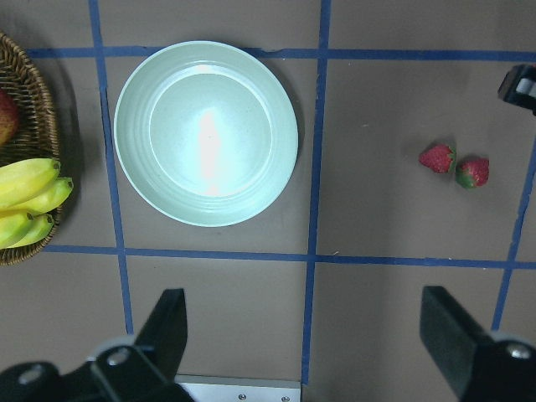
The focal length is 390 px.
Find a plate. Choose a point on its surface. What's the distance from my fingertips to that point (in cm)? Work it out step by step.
Where the fingertips would meet: pixel (302, 294), depth: about 15.9 cm
Plate: pixel (205, 129), depth: about 43.1 cm
Ahead = object depth - fingertip depth = 43.1 - 15.9 = 27.2 cm
Right of the fingertips: about -8.7 cm
Down from the fingertips: about -11.6 cm
Straight-line distance = sqrt(ahead^2 + right^2 + down^2) = sqrt(27.2^2 + (-8.7)^2 + (-11.6)^2) = 30.8 cm
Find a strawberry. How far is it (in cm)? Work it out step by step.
Pixel: (440, 158)
Opposite edges: (419, 158), (455, 158)
Size in pixels = 455 - 419 = 36 px
Actual size: about 3.6 cm
Depth = focal length * actual size / size in pixels = 390 * 3.6 / 36 = 39.0 cm
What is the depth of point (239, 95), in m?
0.416
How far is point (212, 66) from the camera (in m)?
0.404
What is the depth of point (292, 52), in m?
0.407
